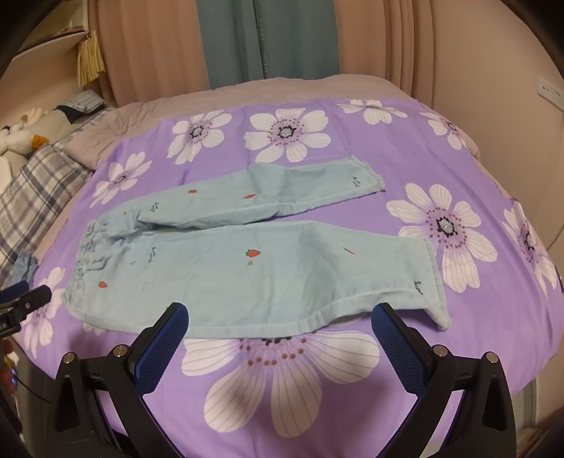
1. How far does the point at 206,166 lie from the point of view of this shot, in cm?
50.4 cm
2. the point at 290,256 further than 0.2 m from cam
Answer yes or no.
Yes
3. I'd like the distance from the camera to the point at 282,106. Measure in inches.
22.7 in
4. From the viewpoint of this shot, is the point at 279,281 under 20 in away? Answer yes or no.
Yes
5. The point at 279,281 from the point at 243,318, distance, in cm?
6.6 cm
